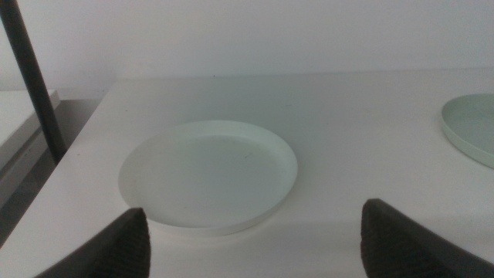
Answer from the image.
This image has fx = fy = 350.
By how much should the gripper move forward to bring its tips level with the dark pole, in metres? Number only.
0.304
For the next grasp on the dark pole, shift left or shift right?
left
